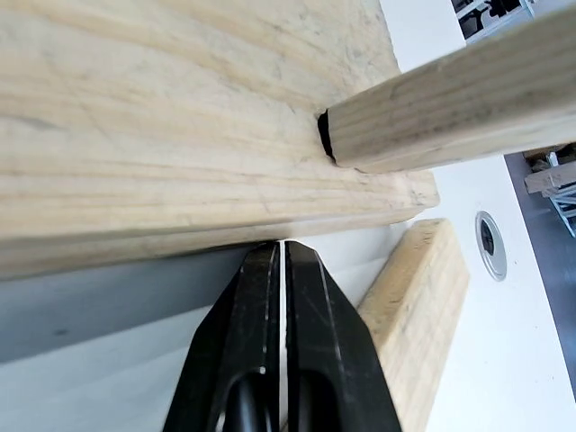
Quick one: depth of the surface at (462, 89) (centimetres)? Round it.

about 7 cm

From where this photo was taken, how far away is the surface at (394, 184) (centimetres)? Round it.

about 12 cm

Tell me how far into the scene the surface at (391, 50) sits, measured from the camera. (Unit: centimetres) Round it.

about 14 cm

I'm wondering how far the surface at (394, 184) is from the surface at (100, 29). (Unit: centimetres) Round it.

about 11 cm

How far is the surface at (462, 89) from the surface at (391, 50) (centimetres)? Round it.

about 9 cm

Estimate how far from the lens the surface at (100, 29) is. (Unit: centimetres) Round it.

about 5 cm

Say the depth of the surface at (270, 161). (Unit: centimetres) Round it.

about 7 cm

